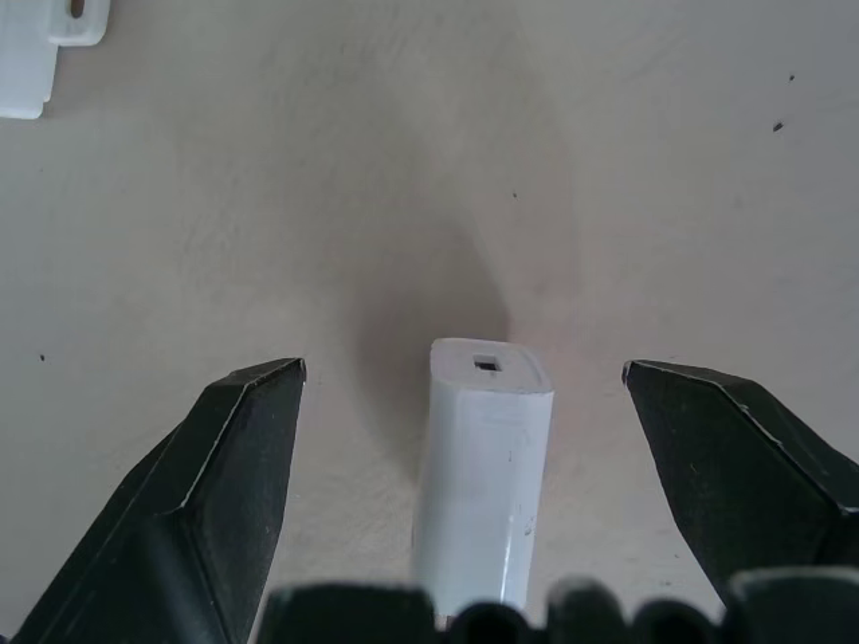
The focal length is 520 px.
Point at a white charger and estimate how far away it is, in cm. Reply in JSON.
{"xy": [482, 470], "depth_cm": 9.3}
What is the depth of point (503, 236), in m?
0.117
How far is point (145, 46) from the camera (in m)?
0.109
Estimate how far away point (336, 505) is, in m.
0.129
